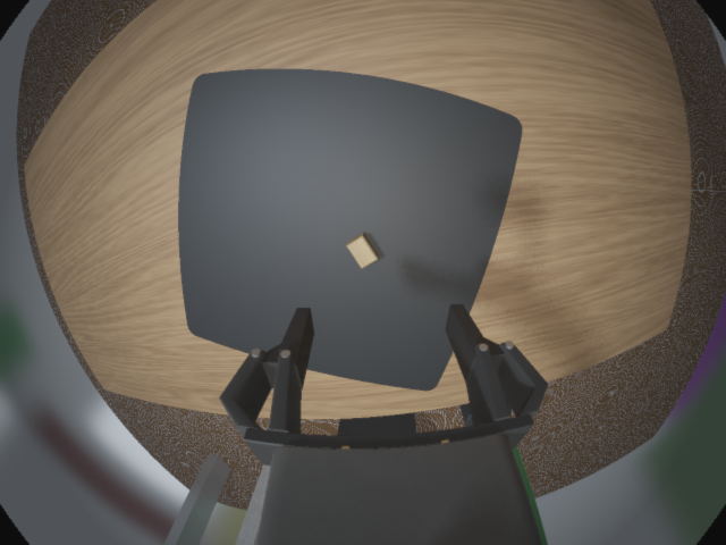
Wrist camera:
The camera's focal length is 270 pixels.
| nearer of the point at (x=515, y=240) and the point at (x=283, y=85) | The point at (x=283, y=85). |
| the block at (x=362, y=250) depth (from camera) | 11.5 inches. |
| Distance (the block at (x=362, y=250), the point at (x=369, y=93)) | 7.0 inches. |
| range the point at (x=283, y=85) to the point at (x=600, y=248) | 18.9 inches. |
